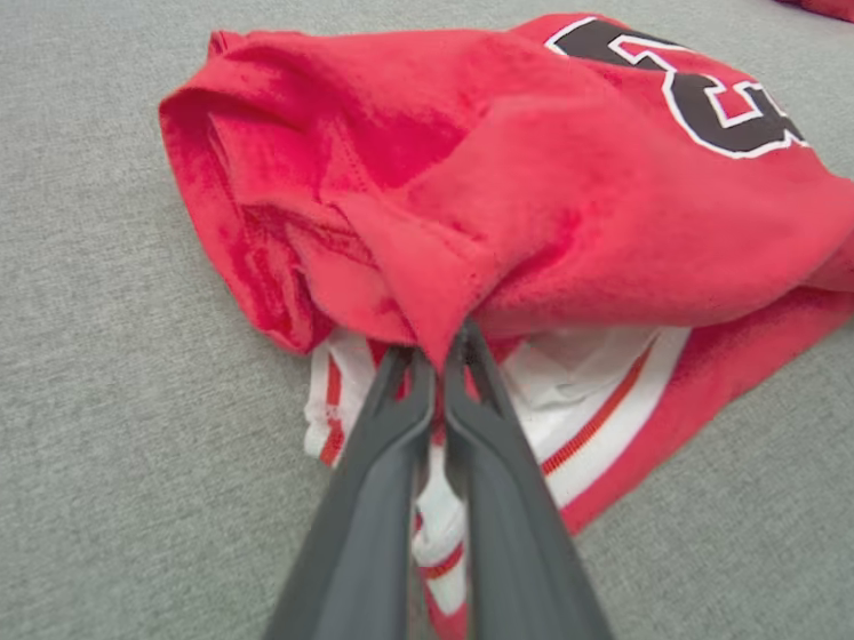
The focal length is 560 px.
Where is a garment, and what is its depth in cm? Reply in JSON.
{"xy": [540, 178], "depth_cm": 11.7}
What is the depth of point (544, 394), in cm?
13.9
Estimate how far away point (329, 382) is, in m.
0.135
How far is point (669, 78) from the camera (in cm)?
19.1
